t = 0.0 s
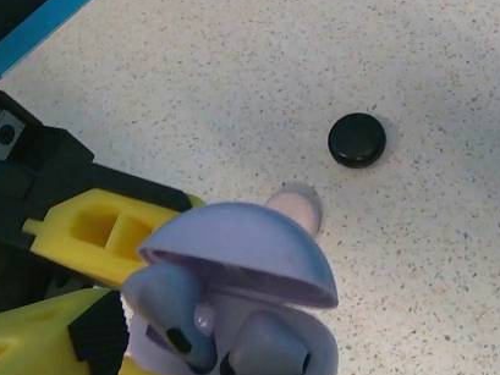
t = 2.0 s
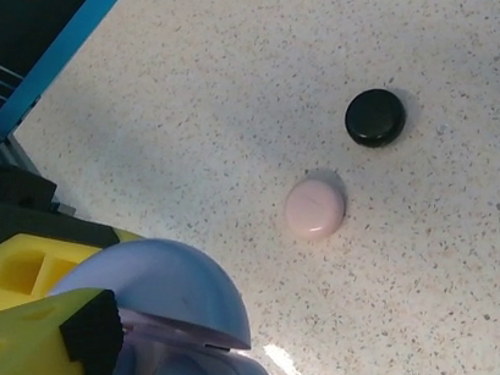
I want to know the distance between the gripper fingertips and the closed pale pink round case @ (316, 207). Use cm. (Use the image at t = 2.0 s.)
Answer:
27.8 cm
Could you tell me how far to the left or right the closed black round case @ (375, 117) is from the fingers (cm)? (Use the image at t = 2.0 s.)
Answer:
Right: 4.2 cm
